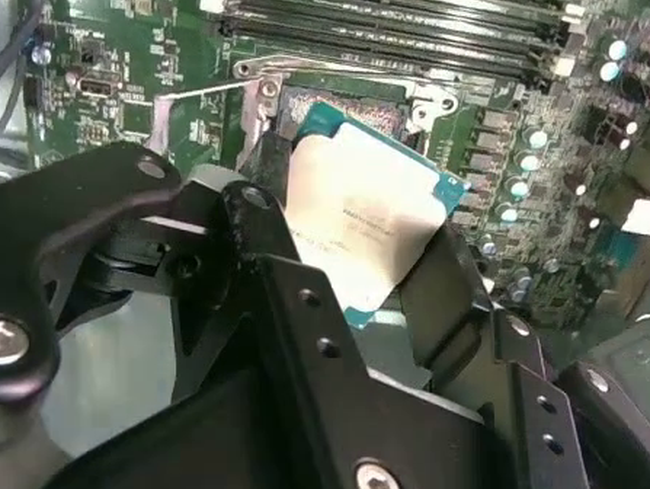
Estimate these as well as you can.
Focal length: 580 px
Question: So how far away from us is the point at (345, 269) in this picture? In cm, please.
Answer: 15.2

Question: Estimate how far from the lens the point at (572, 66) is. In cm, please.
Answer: 24.4

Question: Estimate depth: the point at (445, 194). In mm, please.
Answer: 145

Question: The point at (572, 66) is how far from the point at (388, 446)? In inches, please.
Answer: 8.8

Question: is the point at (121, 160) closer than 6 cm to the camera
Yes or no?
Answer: no

